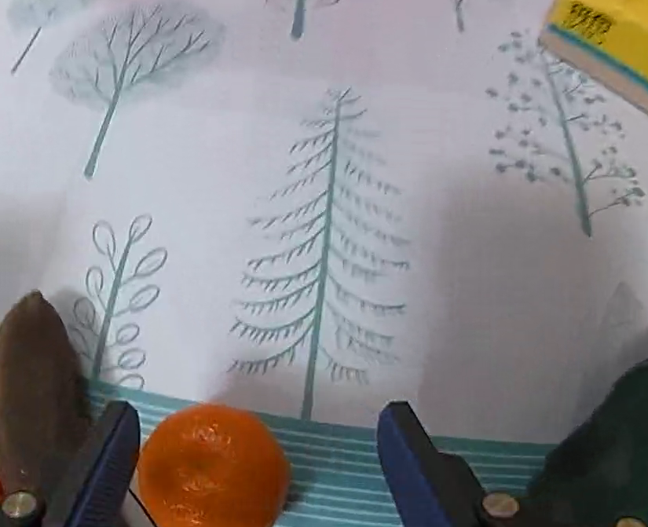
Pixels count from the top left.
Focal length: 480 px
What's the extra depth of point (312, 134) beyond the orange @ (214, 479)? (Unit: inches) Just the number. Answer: 3.4
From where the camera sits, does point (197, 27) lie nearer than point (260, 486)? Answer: No
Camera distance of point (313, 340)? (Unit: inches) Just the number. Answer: 6.7
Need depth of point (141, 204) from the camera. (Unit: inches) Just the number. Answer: 7.5
